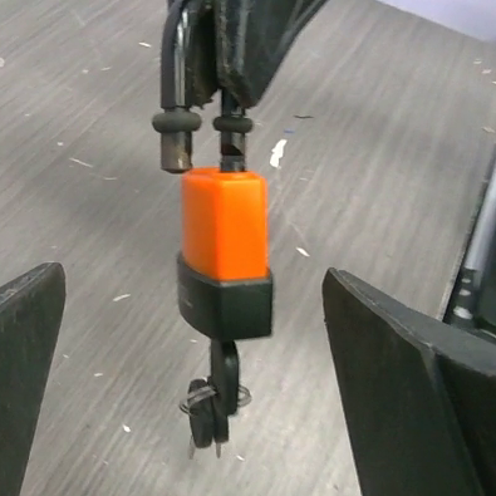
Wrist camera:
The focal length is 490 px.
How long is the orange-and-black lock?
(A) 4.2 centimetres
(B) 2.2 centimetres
(A)

